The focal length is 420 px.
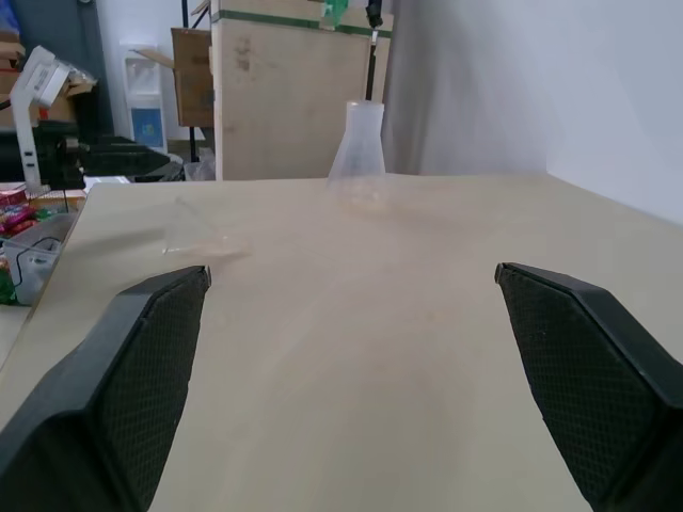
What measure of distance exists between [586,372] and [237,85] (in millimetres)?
1041

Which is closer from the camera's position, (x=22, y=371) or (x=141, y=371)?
(x=141, y=371)

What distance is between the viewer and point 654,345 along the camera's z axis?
0.06m

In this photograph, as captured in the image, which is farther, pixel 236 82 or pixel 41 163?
pixel 236 82

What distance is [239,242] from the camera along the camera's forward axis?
1.444 feet

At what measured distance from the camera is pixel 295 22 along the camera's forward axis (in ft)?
3.15

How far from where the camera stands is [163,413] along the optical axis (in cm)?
7.4

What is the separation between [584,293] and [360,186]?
20.14 inches

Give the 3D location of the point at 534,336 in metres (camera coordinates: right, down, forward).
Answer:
(0.041, 0.017, 0.086)

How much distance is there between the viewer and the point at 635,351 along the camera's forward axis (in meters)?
0.06

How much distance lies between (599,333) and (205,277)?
0.08 metres

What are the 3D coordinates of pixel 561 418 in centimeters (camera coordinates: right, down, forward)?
(4.1, 3.0, 7.5)

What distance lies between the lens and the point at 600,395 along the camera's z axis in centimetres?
6.6

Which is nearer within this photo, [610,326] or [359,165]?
[610,326]

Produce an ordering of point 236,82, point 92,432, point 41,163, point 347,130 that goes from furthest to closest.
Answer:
1. point 236,82
2. point 347,130
3. point 41,163
4. point 92,432

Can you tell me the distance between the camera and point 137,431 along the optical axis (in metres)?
0.06

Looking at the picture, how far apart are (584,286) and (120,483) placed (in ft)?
0.28

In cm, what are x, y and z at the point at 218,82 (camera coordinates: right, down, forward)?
(-27.7, -40.4, 97.5)

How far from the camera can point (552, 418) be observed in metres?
0.08

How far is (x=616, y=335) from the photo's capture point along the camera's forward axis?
0.07m

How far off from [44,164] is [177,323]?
0.37 m

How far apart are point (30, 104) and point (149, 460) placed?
0.38 m

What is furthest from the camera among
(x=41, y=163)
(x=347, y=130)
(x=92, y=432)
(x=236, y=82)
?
(x=236, y=82)
